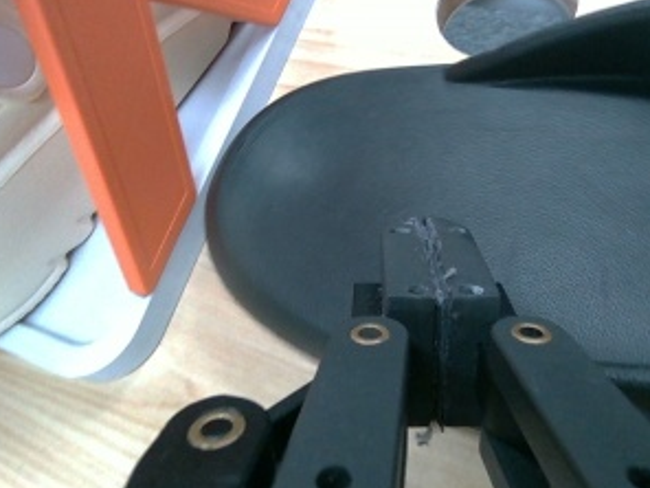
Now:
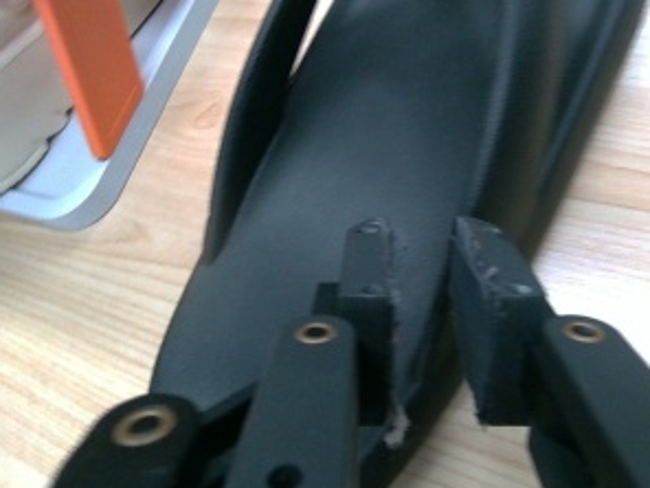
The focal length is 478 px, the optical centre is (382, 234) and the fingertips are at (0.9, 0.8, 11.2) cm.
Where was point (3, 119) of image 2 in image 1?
[11, 240]
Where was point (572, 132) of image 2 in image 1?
out of view
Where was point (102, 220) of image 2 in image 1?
[140, 370]
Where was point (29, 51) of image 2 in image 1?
[44, 150]
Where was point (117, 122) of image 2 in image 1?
[162, 243]
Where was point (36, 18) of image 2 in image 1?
[52, 108]
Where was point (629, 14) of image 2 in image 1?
out of view
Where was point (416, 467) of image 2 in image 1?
out of view
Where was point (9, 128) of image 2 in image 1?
[20, 250]
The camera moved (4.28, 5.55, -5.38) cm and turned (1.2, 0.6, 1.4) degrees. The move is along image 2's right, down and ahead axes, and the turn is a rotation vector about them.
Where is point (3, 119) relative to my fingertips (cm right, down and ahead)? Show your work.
Same point in image 1: (11, 240)
Lens distortion: small
Without the rotation = (11, 240) rotated by (-1.2, -0.6, -1.4) degrees = (3, 259)
Parallax in y = 259 - 119 = 140 px
Pixels from centre = 259 - 234 = 25 px
Depth = (focal length × move down - pixels from centre × move ahead) / parallax = (478 × 5.55 - 25 × (-5.38)) / 140 = (2652.9 - (-134.5)) / 140 = 2787.4 / 140 = 19.9 cm
Right of the camera = (x - centre x) × depth / focal length = (3 - 382) × 19.9 / 478 = -15.8 cm
Down from the camera = (y - centre y) × depth / focal length = (119 - 234) × 19.9 / 478 = -4.8 cm
From the fingertips = (right, down, depth) - fingertips = (-15.8, -4.8, 19.9) - (0.9, 0.8, 11.2) = (-16.7, -5.6, 8.7) cm
If I closed now, would that point be between the fingertips? no
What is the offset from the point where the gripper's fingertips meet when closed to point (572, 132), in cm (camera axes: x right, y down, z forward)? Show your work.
Same point in image 1: out of view, so can't triangulate
Estimated depth ≈ 15.3 cm
Right of the camera = (x - centre x) × depth / focal length = (572 - 382) × 15.3 / 478 = 6.1 cm
Down from the camera = (y - centre y) × depth / focal length = (132 - 234) × 15.3 / 478 = -3.3 cm
From the fingertips = (right, down, depth) - fingertips = (6.1, -3.3, 15.3) - (0.9, 0.8, 11.2) = (5.2, -4.1, 4.1) cm
If I closed now, would that point be between the fingertips? no
